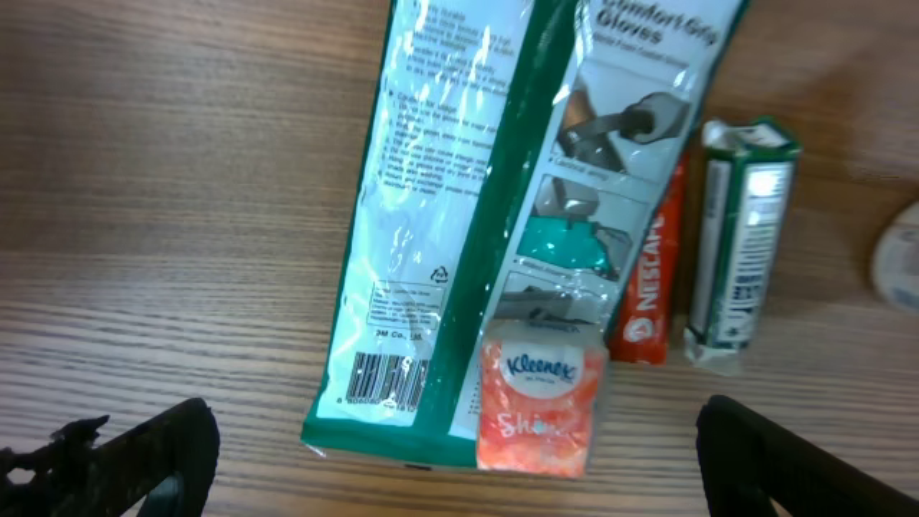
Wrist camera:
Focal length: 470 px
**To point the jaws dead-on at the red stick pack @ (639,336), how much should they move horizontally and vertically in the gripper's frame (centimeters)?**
Go 9.0 cm to the right and 6.4 cm down.

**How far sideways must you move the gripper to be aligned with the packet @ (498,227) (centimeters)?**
Something like 1.8 cm to the right.

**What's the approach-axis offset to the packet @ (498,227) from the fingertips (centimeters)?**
About 12.2 cm along the axis.

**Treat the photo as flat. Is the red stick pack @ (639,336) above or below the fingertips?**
In the photo, the red stick pack @ (639,336) is above the fingertips.

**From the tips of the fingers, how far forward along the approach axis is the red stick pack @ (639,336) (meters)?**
Around 0.121 m forward.

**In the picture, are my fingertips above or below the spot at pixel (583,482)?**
The fingertips appear above the spot at pixel (583,482) in the picture.

